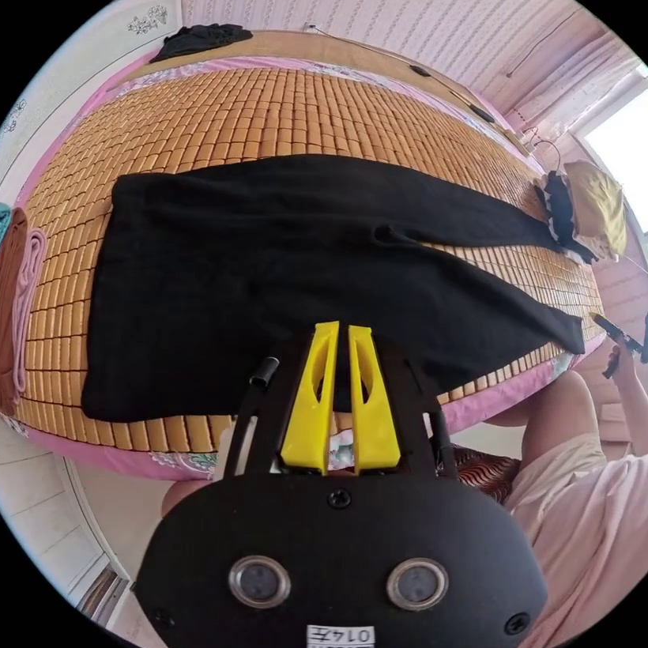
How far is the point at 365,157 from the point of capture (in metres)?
0.31

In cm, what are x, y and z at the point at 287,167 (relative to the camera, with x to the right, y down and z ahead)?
(-5.4, -20.8, 25.5)

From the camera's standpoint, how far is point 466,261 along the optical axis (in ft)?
0.93

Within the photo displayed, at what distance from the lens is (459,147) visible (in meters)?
0.41

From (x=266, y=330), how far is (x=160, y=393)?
121 millimetres

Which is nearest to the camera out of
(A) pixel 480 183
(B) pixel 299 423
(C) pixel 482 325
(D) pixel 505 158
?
(B) pixel 299 423

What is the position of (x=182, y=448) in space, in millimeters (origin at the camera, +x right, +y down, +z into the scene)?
(-138, 117, 171)

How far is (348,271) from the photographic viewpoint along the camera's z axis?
0.24 meters

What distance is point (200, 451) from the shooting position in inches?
6.85

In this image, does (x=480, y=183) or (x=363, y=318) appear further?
(x=480, y=183)

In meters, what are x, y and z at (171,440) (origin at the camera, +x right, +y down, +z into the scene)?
(-0.150, 0.111, 0.171)

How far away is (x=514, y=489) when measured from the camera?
8.67 inches

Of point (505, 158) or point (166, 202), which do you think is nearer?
point (166, 202)

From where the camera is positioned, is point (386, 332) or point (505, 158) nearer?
point (386, 332)

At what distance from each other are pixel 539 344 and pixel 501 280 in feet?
0.53

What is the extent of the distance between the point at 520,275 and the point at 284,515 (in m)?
0.52

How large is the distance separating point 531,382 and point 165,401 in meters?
0.56

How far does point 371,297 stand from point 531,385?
38.4 centimetres

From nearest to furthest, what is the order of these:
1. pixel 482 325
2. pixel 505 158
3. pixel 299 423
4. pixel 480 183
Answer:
1. pixel 299 423
2. pixel 482 325
3. pixel 480 183
4. pixel 505 158

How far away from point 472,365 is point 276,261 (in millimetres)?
277

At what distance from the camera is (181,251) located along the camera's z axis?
0.663 ft

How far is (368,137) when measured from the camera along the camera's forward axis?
12.98 inches

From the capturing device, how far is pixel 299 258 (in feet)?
0.75
